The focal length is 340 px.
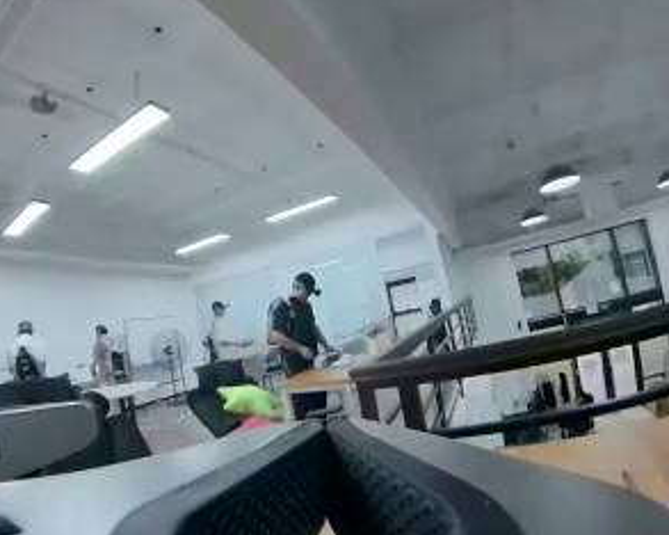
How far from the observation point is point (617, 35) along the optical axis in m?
2.83

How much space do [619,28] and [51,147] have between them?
683.2 centimetres

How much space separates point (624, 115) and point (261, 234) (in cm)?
684.6

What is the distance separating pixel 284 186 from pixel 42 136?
381.3 cm

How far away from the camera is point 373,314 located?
18.682ft

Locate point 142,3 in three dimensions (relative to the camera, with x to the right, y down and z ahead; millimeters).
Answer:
(-1476, -1999, 2022)

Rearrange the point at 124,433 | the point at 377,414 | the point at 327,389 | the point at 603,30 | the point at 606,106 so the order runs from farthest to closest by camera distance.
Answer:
the point at 606,106, the point at 603,30, the point at 327,389, the point at 124,433, the point at 377,414

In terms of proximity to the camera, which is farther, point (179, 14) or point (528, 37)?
point (528, 37)

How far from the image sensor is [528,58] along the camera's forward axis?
10.773 ft

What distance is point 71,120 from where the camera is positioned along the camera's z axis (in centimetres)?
305.6

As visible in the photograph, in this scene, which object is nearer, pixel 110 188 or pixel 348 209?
pixel 110 188

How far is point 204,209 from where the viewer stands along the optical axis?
6.24m

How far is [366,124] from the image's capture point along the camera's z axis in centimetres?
182.2

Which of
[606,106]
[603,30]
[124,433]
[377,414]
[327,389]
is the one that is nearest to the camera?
[377,414]

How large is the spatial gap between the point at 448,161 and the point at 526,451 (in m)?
5.55

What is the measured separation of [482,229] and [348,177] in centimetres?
331.5

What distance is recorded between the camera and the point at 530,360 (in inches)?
34.70

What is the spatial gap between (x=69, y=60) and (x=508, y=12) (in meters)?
4.07

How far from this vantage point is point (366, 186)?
19.798 feet

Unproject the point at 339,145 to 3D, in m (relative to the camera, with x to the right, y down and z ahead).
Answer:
(0.067, -1.834, 4.984)

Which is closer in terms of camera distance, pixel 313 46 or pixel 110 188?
pixel 313 46

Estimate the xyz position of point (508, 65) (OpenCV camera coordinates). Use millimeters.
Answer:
(2031, -2339, 3397)

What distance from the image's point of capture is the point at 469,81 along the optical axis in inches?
143.51
